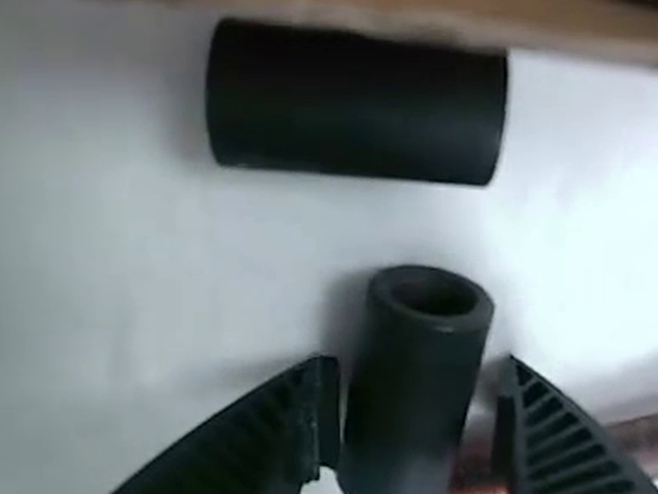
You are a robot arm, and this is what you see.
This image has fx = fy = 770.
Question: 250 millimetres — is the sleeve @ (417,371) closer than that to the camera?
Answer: Yep

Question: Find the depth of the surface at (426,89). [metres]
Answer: 0.09 metres

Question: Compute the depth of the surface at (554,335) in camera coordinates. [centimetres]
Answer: 12 centimetres

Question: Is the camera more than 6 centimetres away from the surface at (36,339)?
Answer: Yep

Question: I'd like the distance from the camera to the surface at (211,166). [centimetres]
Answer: 11 centimetres

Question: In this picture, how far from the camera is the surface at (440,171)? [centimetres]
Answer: 10 centimetres

